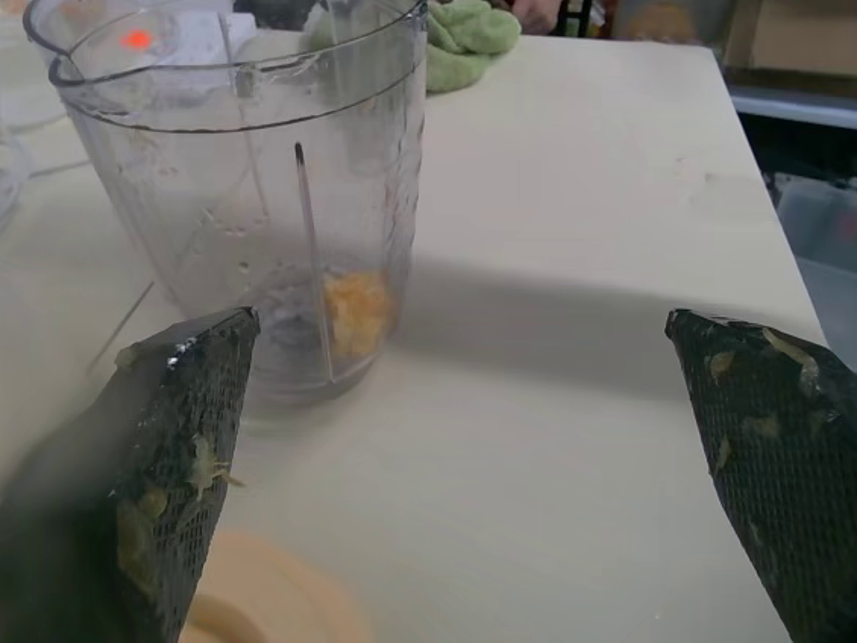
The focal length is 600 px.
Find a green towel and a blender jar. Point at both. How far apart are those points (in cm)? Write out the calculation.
Green towel: pixel (470, 32), depth ≈ 53.8 cm
Blender jar: pixel (237, 78), depth ≈ 15.6 cm
Gap across the image ≈ 20.0 cm
Depth gap = 53.8 - 15.6 = 38.2 cm
Total distance = √(gap across the image² + depth gap²) = √(20.0² + 38.2²) = 43.1 cm
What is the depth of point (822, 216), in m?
1.113
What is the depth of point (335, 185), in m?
0.199
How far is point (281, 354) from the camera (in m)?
0.248
